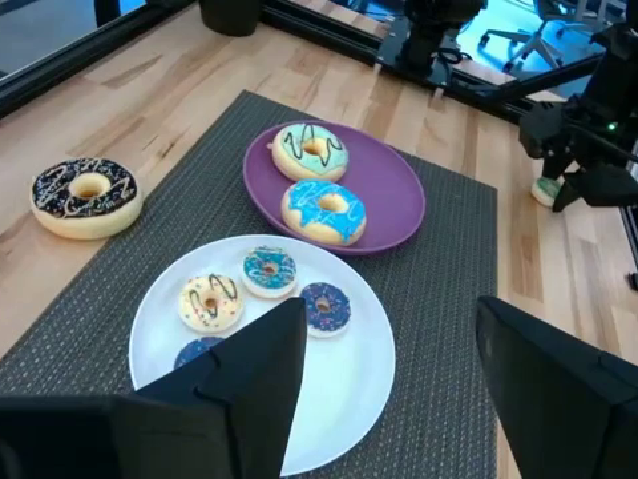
what is distance between the spot at (x=471, y=353) and the spot at (x=566, y=218)
A: 11.6 inches
B: 20.9 inches
Answer: A
Tell me which of the spot at (x=476, y=418) and the spot at (x=636, y=241) sits nearer to the lens.
A: the spot at (x=476, y=418)
B: the spot at (x=636, y=241)
Answer: A
Distance, the spot at (x=636, y=241) to the spot at (x=194, y=317)?
A: 22.9 inches
B: 160.2 inches
C: 83.8 inches
D: 43.8 inches
Answer: A
Which one is deeper in the image, the spot at (x=471, y=353) or the spot at (x=346, y=415)?
A: the spot at (x=346, y=415)
B: the spot at (x=471, y=353)
Answer: B
